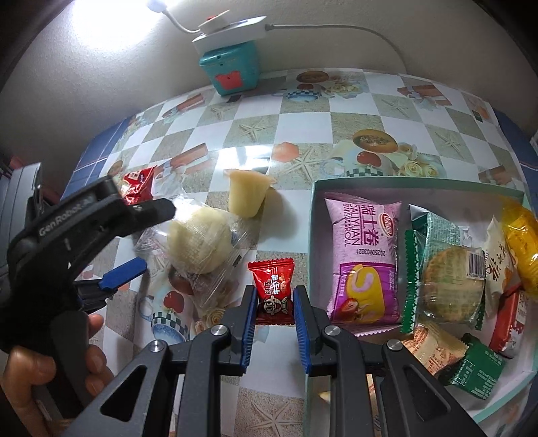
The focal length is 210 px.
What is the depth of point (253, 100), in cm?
26.7
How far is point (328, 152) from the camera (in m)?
0.202
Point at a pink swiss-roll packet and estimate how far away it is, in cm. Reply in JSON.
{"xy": [365, 266], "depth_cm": 11.8}
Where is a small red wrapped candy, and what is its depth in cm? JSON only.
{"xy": [274, 289], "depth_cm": 11.7}
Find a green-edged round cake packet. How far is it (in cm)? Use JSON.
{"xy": [447, 282], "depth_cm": 9.2}
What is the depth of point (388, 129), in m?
0.198
